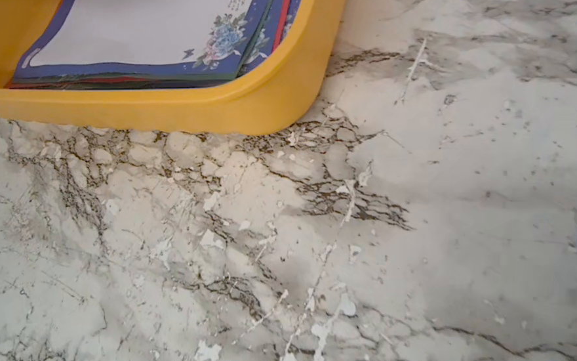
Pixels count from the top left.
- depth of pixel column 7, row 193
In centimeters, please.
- Roughly 35.9 cm
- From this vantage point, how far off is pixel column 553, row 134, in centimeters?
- Roughly 22.7 cm
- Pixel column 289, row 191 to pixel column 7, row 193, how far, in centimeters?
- Roughly 24.7 cm
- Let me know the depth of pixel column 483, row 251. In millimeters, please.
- Roughly 218 mm
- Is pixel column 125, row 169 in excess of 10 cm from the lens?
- Yes
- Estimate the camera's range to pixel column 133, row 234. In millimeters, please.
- Roughly 297 mm
